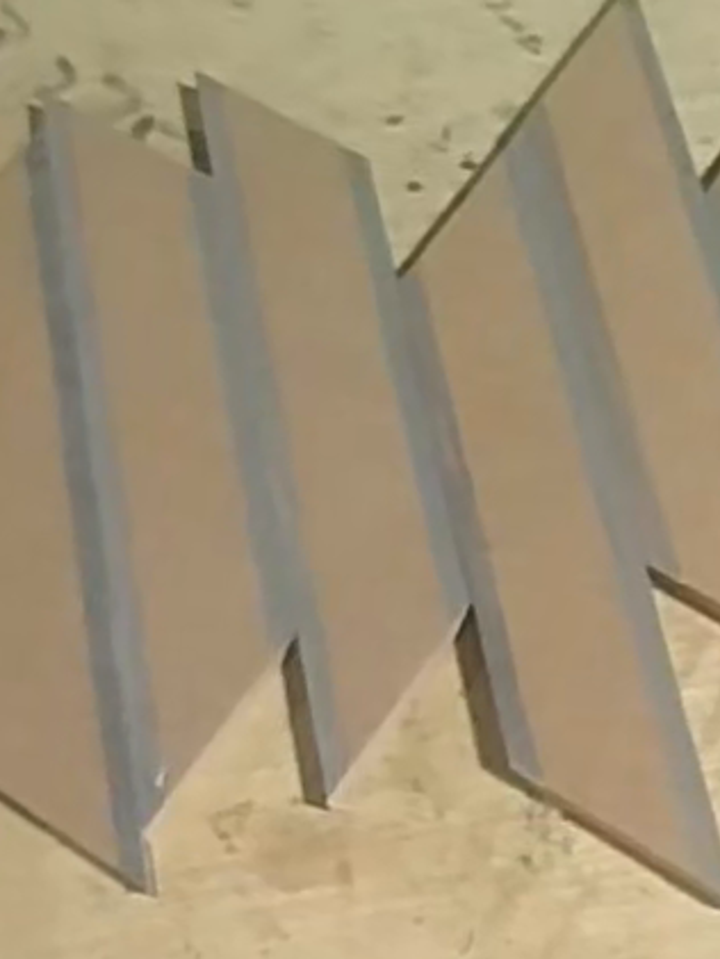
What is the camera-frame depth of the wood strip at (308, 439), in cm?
38.8
